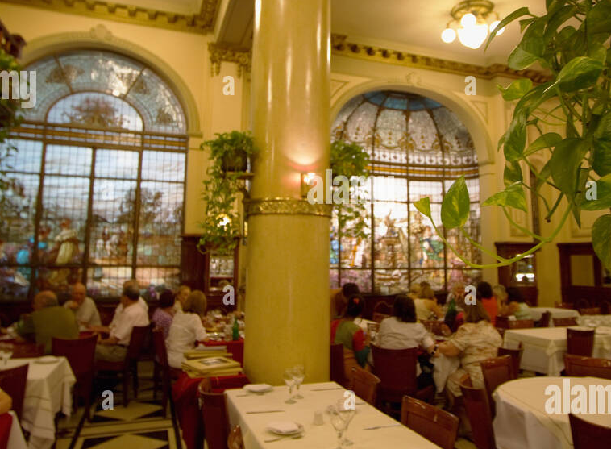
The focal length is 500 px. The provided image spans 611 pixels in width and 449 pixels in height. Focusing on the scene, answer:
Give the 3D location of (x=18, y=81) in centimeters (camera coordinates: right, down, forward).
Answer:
(-285, -143, 534)

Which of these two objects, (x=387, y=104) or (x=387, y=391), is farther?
(x=387, y=104)

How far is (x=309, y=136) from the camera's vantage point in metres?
3.97

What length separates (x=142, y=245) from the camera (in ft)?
30.1

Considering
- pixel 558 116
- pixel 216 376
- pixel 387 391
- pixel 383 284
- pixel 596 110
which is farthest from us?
pixel 383 284

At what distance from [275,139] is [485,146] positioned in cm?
801

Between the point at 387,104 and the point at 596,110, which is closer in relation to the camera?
the point at 596,110

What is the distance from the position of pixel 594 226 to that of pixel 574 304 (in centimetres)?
1098

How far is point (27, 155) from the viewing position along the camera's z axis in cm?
900

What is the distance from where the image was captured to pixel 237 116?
9.19 metres

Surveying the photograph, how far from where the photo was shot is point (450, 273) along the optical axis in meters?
11.7

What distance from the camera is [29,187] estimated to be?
893 cm

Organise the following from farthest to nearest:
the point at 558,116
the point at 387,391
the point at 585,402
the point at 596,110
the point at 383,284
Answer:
the point at 383,284 → the point at 387,391 → the point at 585,402 → the point at 558,116 → the point at 596,110

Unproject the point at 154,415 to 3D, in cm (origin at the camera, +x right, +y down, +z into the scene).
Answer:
(-160, 206, 554)

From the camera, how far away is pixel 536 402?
2.95 m

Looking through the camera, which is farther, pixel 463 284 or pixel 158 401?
pixel 463 284

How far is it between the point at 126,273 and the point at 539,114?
9.06m

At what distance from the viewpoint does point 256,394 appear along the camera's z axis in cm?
326

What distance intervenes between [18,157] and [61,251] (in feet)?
5.71

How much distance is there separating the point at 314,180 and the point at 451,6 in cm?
664

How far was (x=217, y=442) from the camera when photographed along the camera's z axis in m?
2.83

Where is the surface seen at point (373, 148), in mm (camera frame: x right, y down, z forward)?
(1702, -1857, 12193)

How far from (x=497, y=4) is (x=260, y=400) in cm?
825
